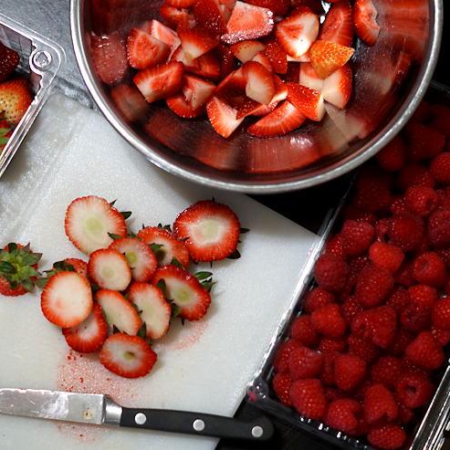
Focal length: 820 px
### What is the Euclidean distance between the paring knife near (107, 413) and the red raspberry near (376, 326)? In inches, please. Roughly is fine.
7

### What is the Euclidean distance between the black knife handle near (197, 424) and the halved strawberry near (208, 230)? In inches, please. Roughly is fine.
5

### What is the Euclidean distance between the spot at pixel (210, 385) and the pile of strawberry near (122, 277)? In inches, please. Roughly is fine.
4

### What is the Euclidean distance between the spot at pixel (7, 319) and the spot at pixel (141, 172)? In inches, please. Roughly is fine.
5

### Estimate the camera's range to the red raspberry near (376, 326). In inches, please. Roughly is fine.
19

